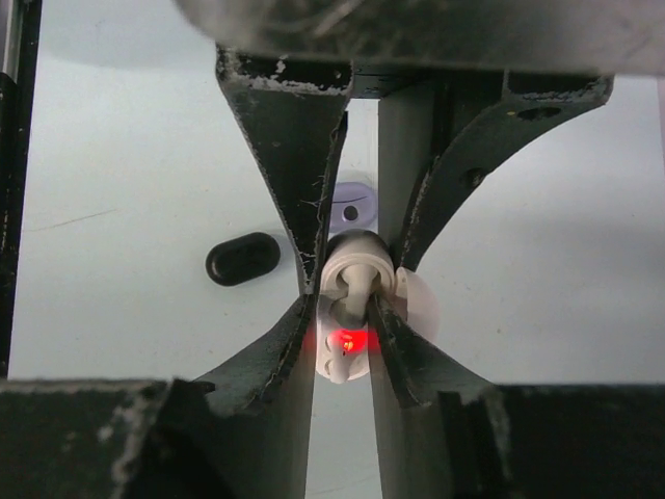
Q1. Is the gap between the camera and the surface at x=303, y=207 smaller than 300 mm? Answer yes or no.
A1. yes

Q2. Depth reading at the surface at x=326, y=293? Give it in mm. No need to be exact.
A2. 147 mm

Q3. What's the spatial distance between the surface at x=161, y=472 and the surface at x=295, y=401? Give it in mm. No need to be exact.
A3. 58 mm

Q4. What's the depth of the surface at x=161, y=472 in this frame? Give it in mm. No need to be exact.
A4. 34 mm

Q5. Depth check: is the surface at x=295, y=401 in front of the surface at x=265, y=225 from the camera's point of view? Answer yes or no.
A5. yes

Q6. Less than 270 mm between the lens and the surface at x=240, y=294? Answer yes or no.
A6. no

